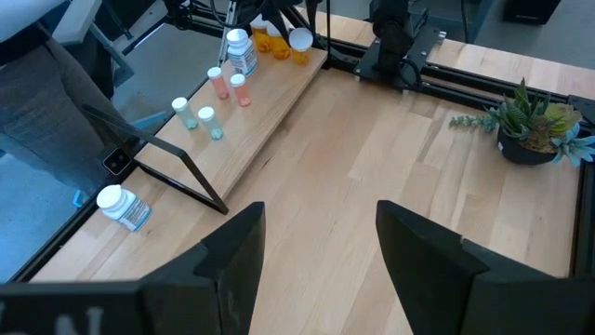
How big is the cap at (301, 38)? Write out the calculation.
Actual span ≈ 4.5 cm
Opposite edges: (301, 28), (301, 51)
Span in pixels = 51 − 28 = 23 px
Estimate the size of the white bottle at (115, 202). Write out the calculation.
Actual span ≈ 8.7 cm
Opposite edges: (99, 192), (145, 220)
Span in pixels = √((145 − 99)² + (220 − 192)²) = 54 px
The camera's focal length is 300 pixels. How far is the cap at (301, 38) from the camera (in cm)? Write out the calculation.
Distance = focal length × actual span / span in pixels = 300 × 4.5 / 23 = 58.7 cm
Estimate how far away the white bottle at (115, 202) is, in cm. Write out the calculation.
Distance = focal length × actual span / span in pixels = 300 × 8.7 / 54 = 48.3 cm
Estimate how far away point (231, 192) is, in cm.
53.6
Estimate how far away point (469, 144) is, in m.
0.534
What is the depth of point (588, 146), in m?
0.419
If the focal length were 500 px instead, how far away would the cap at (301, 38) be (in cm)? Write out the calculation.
Distance = focal length × actual span / span in pixels = 500 × 4.5 / 23 = 97.8 cm
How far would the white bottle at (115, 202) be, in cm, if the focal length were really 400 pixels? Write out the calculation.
Distance = focal length × actual span / span in pixels = 400 × 8.7 / 54 = 64.4 cm
